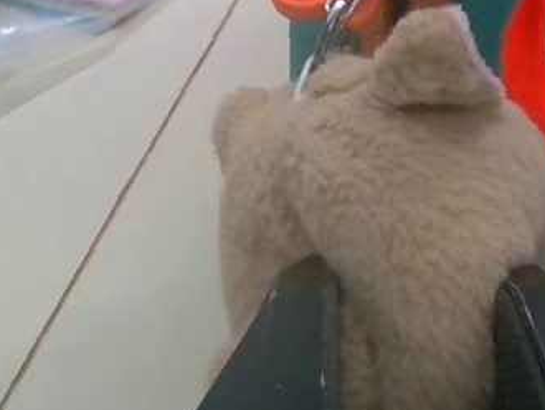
Input: camera to the surface at column 332, row 167 distance pls
[metres]
Output: 0.088
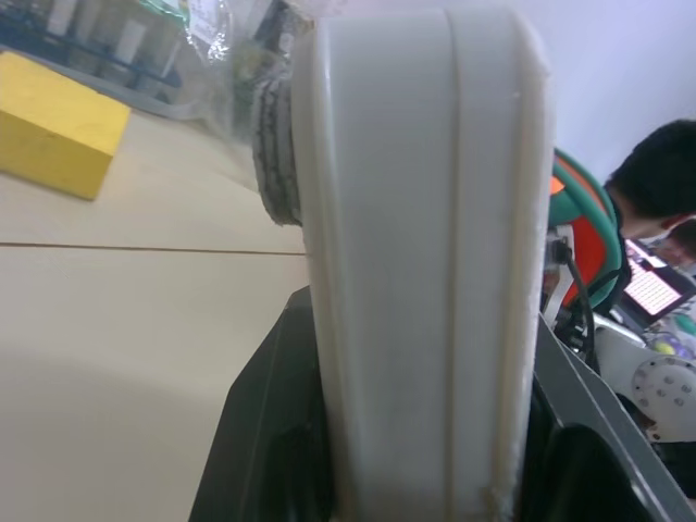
Input: camera to the surface at column 133, row 59 distance pls
[metres]
Output: 0.489
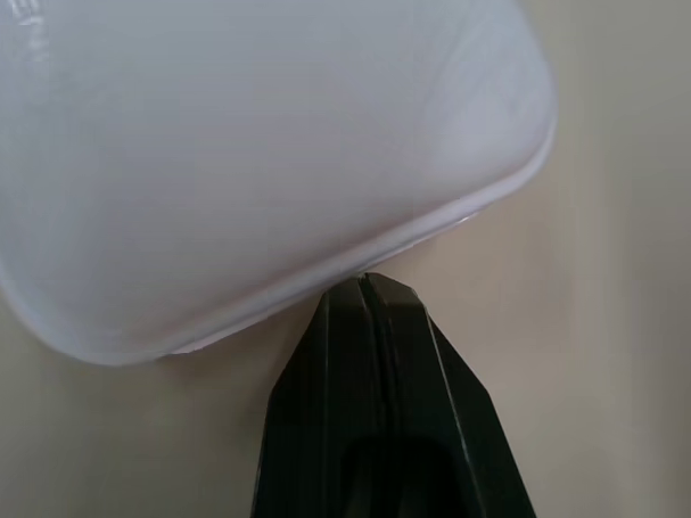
Input: camera to the surface at column 405, row 304 distance pls
[metres]
Output: 0.071
